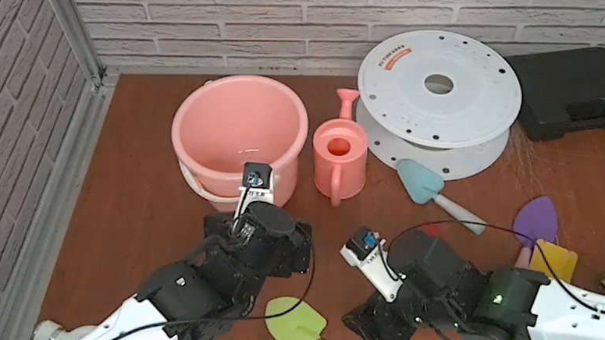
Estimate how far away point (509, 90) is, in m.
1.077
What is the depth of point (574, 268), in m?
0.927
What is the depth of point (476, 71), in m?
1.102
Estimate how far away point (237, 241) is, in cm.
58.3
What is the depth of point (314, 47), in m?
1.218
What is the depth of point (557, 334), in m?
0.532
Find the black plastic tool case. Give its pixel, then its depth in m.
(565, 91), 1.081 m
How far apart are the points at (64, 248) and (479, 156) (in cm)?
77.0
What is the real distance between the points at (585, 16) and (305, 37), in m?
0.576
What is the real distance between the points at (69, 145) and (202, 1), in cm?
40.3
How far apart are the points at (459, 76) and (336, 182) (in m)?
0.341
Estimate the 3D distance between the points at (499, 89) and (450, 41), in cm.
15.1
